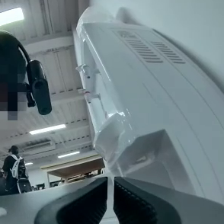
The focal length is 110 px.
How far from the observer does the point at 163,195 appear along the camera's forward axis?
0.06 meters

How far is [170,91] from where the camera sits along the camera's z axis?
0.577 feet

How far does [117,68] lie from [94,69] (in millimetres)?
160

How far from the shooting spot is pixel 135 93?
16.3 centimetres

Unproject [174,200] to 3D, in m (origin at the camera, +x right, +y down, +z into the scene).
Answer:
(0.039, 0.056, 0.055)

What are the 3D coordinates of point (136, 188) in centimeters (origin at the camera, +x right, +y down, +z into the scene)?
(1.8, 5.7, 7.4)

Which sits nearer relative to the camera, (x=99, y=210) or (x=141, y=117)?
(x=99, y=210)

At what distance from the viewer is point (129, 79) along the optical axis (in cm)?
17.9

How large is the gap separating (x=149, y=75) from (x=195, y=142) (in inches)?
5.03

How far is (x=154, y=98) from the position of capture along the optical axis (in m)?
0.16

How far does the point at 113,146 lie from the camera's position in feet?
0.66

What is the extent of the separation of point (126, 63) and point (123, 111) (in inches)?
4.20

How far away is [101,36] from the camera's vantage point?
10.74 inches

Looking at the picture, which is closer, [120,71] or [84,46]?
[120,71]

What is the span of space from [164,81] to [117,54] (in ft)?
0.35

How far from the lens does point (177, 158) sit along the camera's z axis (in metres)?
0.12

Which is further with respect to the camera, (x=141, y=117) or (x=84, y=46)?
(x=84, y=46)
